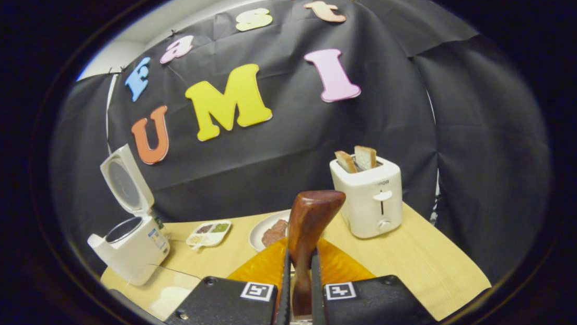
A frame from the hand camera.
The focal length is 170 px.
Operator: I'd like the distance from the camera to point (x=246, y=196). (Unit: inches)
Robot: 28.4 in
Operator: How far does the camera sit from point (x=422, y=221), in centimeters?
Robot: 29.1 cm
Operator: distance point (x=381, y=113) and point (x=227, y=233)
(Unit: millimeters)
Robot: 808 mm
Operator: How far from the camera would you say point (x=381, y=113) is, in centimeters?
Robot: 62.0 cm
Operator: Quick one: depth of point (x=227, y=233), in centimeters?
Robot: 50.1 cm
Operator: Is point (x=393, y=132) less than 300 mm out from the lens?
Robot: No
